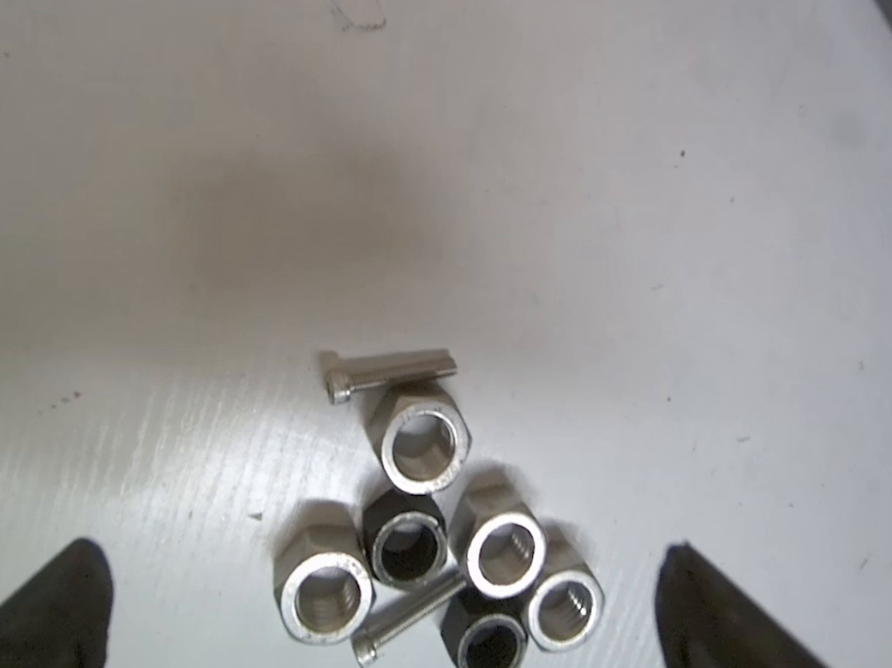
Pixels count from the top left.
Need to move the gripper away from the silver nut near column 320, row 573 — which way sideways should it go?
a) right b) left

a)

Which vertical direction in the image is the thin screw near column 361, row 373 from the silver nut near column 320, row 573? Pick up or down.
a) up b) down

a)

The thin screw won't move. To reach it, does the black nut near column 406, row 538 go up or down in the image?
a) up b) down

a)

